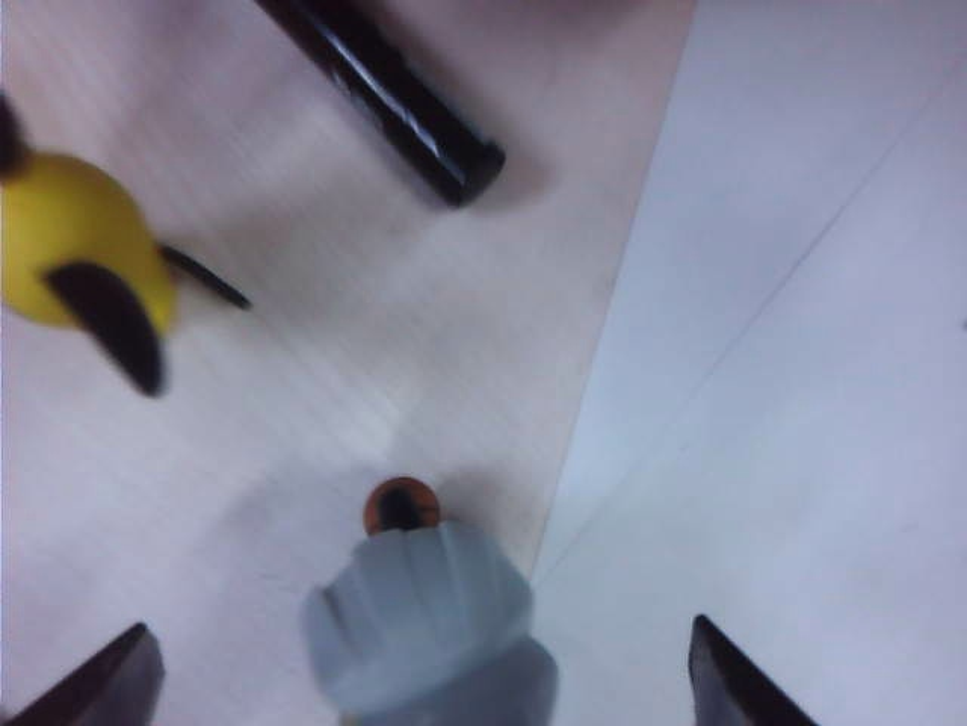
Which side edge of the image, right or left, would the yellow toy located at (85, 265) reach first if pushed sideways along the shortest route out?
Answer: Left.
After rotating the image 180 degrees, is the black marker located at (337, 37) on the right or left of the yellow toy located at (85, 265)?
Answer: Left.
